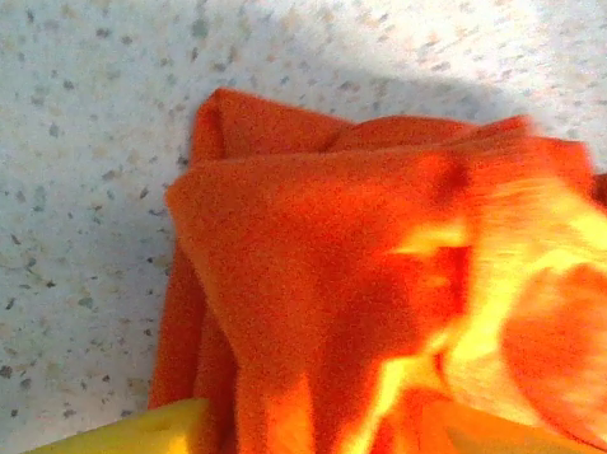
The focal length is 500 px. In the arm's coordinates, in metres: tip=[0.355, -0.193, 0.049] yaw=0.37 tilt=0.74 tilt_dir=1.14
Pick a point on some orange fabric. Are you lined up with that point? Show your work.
Orange fabric: pixel (363, 265)
Spot straight below the gripper: (317, 427)
Offset right in the picture: about 0.006 m
Offset up in the picture: about 0.031 m
Picture right, in the arm's axes = (cos(yaw), sin(yaw)) = (cos(0.37), sin(0.37)) = (0.932, 0.362)
Picture up, in the arm's axes = (-sin(yaw), cos(yaw)) = (-0.362, 0.932)
Move = offset right * picture right + offset up * picture up = 0.006 * (0.932, 0.362) + 0.031 * (-0.362, 0.932) = (-0.006, 0.031) m
New position = tip + move = (0.355, -0.193) + (-0.006, 0.031) = (0.349, -0.162) m
Length of the move = sqrt((-0.006)^2 + 0.031^2) = 0.032 m
Lined up (within 0.02 m)? 0.032 >= 0.02, so no
